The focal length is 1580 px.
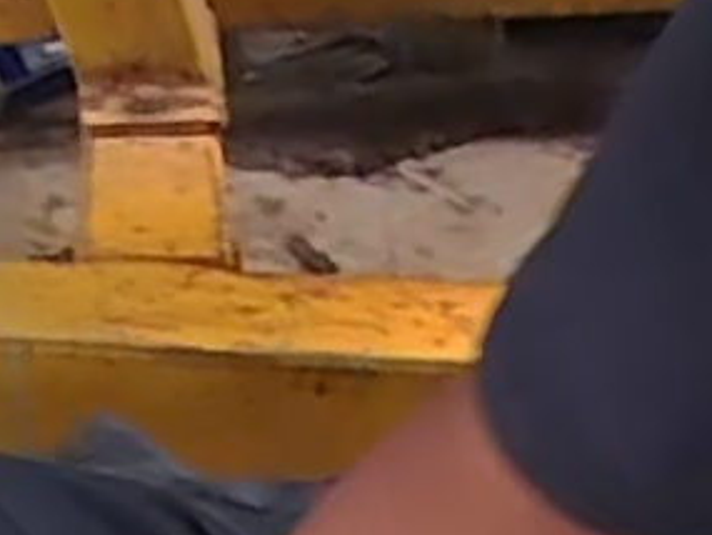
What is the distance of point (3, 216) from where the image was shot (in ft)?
3.520

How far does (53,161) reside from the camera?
3.746ft

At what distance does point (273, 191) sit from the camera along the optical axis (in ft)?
3.658

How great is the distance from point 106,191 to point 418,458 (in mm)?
435

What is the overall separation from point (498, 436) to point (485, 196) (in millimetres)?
776

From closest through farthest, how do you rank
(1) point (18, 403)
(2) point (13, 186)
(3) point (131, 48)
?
(1) point (18, 403) → (3) point (131, 48) → (2) point (13, 186)

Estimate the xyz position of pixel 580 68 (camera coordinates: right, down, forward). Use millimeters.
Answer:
(185, -164, 1311)

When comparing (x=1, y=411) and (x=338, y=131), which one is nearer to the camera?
(x=1, y=411)

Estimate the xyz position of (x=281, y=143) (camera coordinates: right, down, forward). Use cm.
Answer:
(-5.5, -9.1, 116.4)

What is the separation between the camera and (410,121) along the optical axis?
122.6 cm

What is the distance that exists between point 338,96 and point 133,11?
44.6 centimetres

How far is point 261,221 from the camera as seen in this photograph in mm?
1089

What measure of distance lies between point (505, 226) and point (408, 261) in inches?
2.95

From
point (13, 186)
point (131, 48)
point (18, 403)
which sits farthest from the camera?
point (13, 186)

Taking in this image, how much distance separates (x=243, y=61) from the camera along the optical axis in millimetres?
1231

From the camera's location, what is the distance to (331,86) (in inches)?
51.31

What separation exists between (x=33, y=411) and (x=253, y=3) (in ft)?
1.586

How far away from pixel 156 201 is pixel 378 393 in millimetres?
166

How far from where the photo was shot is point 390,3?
1.104 meters

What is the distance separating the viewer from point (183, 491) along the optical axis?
0.517 metres

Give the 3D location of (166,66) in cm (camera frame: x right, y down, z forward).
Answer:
(-10.3, -11.0, 85.4)

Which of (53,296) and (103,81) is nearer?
(53,296)

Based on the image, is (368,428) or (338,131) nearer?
(368,428)
